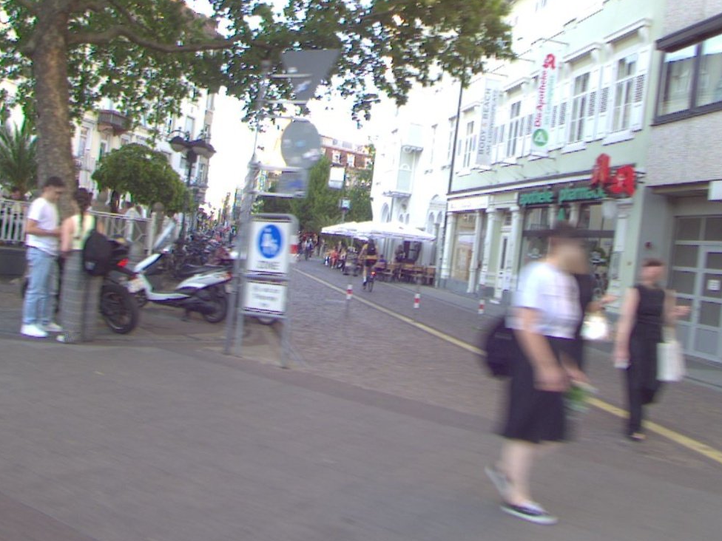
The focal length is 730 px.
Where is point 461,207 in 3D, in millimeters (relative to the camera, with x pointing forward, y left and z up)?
(30175, -4213, 2534)

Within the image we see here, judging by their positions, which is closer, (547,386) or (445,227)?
(547,386)

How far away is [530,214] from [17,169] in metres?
16.4

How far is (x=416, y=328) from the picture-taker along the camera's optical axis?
1466 centimetres

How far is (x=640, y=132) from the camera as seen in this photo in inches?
709

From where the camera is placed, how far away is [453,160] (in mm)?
32064

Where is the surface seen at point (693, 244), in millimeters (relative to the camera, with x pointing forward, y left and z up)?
(16192, -7478, 564)

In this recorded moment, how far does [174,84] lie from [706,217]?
13.9 metres

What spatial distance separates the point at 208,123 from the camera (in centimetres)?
7328

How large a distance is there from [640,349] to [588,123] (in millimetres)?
15156

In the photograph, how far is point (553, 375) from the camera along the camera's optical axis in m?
4.30

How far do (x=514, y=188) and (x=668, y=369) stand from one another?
18.6 meters

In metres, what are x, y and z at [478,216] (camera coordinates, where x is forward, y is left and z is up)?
(28.46, -4.64, 2.06)

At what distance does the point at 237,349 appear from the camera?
363 inches

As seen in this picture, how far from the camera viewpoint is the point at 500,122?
2721 centimetres

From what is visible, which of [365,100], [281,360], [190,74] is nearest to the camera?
[281,360]

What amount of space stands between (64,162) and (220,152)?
6.84 m

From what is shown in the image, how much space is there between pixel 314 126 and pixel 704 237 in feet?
36.0

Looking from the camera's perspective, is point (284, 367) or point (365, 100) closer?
point (284, 367)

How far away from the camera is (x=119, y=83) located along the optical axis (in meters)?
20.1

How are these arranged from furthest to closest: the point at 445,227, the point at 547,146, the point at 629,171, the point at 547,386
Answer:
the point at 445,227, the point at 547,146, the point at 629,171, the point at 547,386

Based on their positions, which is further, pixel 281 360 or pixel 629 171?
pixel 629 171

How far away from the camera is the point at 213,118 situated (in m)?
74.3
